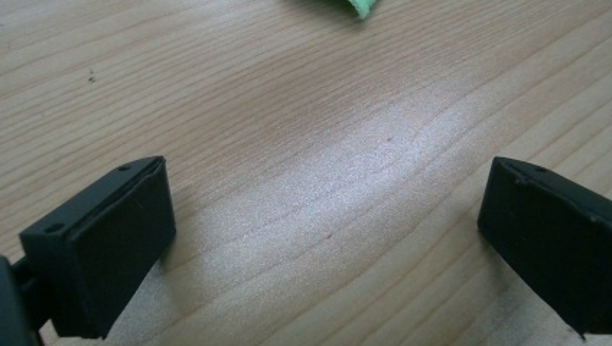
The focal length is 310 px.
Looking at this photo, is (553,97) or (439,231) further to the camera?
(553,97)

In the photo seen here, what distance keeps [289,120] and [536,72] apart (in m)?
0.098

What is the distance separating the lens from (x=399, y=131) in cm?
11.0

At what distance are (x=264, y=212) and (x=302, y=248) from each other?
0.053 ft

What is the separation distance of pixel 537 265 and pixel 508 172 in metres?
0.022

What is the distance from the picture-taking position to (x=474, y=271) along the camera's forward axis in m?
0.092

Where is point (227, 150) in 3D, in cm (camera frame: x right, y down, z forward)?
(-2.7, -0.8, 10.6)

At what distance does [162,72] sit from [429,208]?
0.108 m

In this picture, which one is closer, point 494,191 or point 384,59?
point 494,191

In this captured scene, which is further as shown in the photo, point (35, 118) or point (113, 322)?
point (35, 118)

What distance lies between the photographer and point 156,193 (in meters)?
0.076

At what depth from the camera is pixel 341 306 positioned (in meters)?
0.088

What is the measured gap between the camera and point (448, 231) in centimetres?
9.6

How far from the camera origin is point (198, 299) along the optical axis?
0.088m

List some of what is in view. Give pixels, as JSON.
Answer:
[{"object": "green cloth", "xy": [358, 5]}]

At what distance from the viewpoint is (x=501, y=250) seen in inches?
3.19

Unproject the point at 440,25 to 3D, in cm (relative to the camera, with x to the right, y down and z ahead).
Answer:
(5.6, -6.2, 13.0)

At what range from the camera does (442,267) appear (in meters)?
0.092
